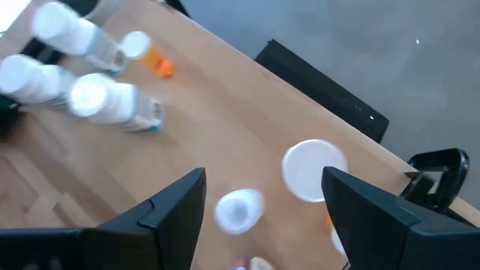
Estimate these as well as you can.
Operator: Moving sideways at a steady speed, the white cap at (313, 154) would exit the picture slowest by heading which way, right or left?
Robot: Left.
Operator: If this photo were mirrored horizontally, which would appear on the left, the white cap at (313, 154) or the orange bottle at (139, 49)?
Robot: The white cap.
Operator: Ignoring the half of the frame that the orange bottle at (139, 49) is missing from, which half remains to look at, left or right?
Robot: Left.
